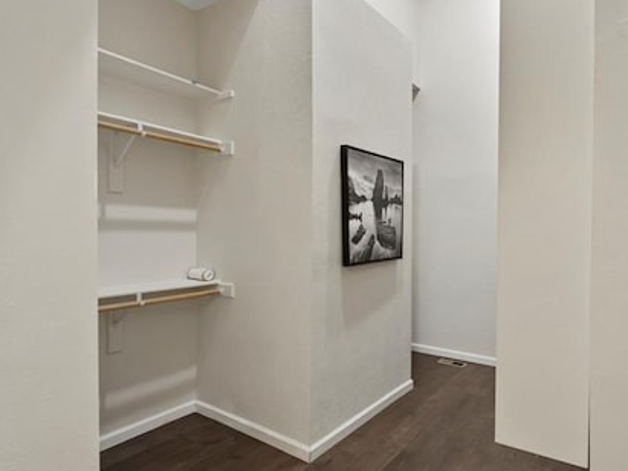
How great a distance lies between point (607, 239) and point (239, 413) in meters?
2.30

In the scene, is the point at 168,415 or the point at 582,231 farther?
the point at 168,415

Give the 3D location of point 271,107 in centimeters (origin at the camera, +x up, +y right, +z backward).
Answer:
(75, -23, -240)

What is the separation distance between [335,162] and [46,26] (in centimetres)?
143

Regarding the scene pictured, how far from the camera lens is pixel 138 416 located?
262 cm

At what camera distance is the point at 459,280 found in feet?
12.5

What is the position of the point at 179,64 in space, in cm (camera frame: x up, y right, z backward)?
(114, -87, -279)

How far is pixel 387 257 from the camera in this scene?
2772 mm

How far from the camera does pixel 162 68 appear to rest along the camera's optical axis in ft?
8.81

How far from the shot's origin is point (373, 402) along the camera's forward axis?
2698 mm

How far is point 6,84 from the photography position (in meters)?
1.24

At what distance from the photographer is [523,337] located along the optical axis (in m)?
1.60

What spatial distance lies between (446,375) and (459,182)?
1.79m

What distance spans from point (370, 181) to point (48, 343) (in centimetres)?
186

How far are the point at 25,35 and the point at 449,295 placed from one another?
11.8ft

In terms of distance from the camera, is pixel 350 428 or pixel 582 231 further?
pixel 350 428

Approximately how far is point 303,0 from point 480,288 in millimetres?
2819

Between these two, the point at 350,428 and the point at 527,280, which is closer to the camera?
the point at 527,280

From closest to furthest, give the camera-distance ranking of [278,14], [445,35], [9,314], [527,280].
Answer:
1. [9,314]
2. [527,280]
3. [278,14]
4. [445,35]

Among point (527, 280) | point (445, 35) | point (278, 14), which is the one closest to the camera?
point (527, 280)

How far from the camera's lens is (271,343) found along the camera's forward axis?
2430 millimetres

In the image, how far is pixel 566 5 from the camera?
1485mm

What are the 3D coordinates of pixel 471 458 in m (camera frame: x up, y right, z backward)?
(-1.23, 0.88, -2.16)
